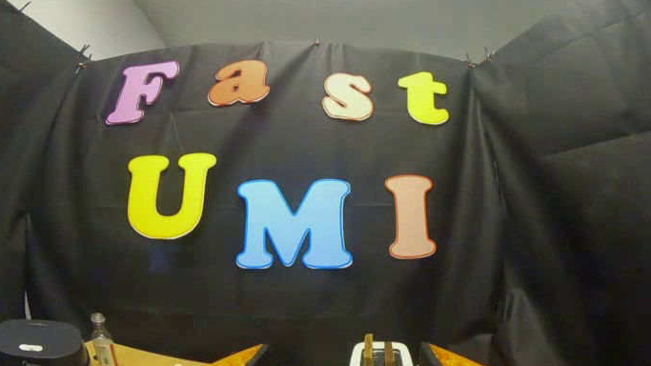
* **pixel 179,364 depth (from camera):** 68 centimeters
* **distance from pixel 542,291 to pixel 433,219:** 48 centimeters
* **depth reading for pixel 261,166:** 104 centimeters
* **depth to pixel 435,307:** 94 centimeters
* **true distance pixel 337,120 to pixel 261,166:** 34 centimeters
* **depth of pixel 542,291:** 68 centimeters
